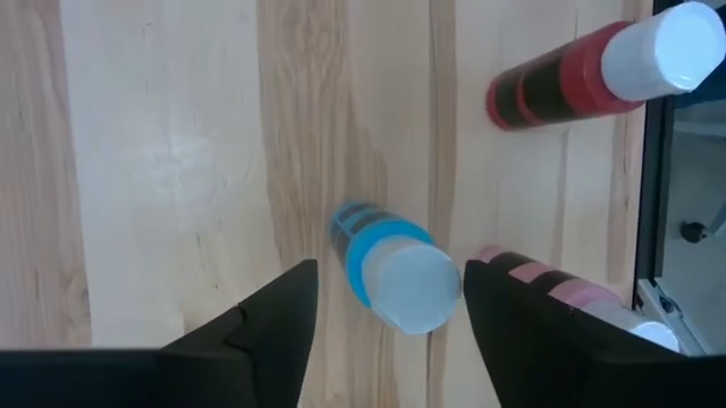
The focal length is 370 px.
> Distance of the point at (441, 213) from the lens?
21.0 cm
> Has the point at (318, 323) got more than 40 cm of space between it and the camera? Return a boolean.
False
> What's the depth to the point at (490, 133)?
21.0 cm
> Estimate the distance between the camera and the point at (568, 179).
22.2 cm
> For this image, determine the depth of the point at (219, 90).
18.2 cm
> What's the range from the camera to the point at (551, 93)?
15.5 cm
